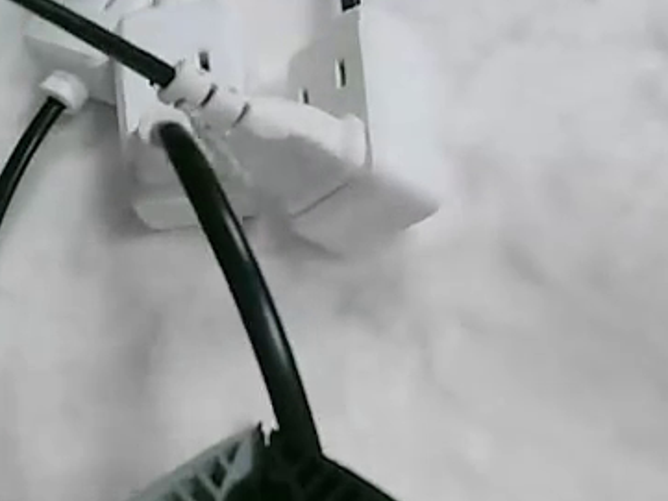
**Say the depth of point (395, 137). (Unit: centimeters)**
Roughly 16.0 cm

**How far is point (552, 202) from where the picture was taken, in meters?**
Roughly 0.173 m

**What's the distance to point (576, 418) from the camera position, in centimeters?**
Roughly 15.7 cm

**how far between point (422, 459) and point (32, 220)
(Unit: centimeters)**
Roughly 10.1 cm

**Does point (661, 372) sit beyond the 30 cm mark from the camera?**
No

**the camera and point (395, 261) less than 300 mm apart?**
Yes

